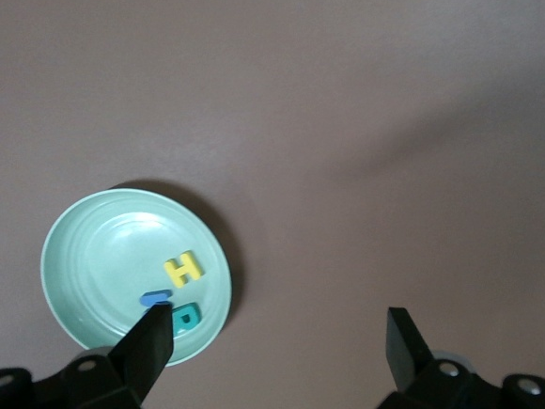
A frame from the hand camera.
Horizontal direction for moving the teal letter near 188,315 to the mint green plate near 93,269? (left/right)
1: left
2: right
1: left
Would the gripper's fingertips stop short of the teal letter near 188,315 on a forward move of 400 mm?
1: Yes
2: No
2: No
